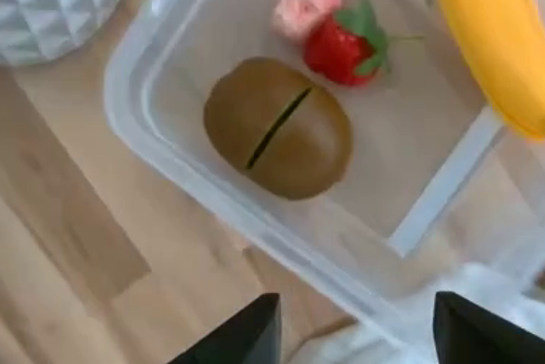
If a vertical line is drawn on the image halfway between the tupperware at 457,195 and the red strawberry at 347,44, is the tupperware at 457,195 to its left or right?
Right
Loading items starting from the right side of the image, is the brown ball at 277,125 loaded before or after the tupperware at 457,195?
After
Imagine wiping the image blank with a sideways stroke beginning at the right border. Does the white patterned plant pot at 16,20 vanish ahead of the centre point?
No
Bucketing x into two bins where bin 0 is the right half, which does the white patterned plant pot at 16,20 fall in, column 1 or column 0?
Column 1
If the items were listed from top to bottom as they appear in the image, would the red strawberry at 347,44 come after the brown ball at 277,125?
No
